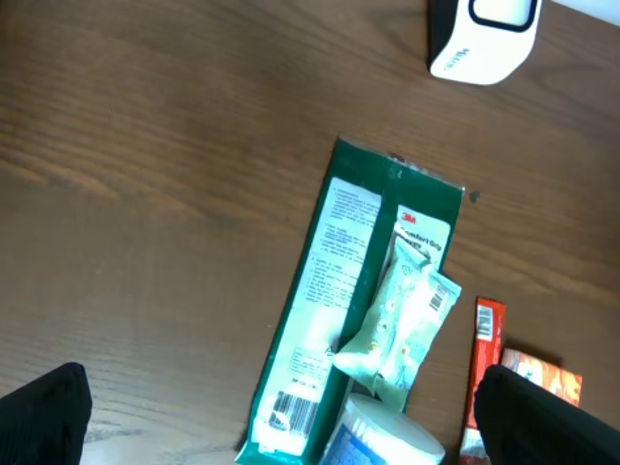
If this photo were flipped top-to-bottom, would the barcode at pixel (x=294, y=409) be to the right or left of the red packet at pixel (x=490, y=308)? left
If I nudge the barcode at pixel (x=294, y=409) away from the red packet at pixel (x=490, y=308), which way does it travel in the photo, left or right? left
